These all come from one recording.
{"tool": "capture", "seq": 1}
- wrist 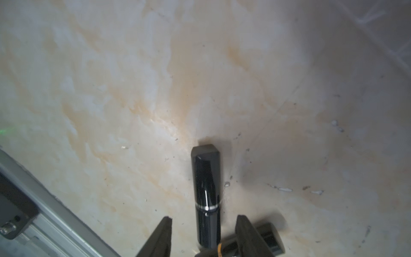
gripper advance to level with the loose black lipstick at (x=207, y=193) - 0.3 inches
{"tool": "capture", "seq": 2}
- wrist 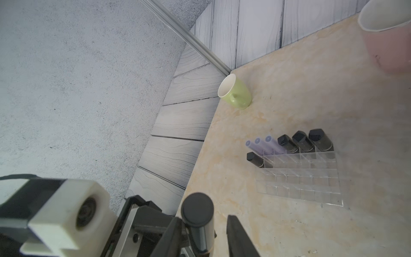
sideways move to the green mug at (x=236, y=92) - 3.8 inches to the right
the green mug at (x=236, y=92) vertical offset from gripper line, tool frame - 0.1 inches up
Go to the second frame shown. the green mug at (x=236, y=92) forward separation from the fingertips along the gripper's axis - 15.6 inches
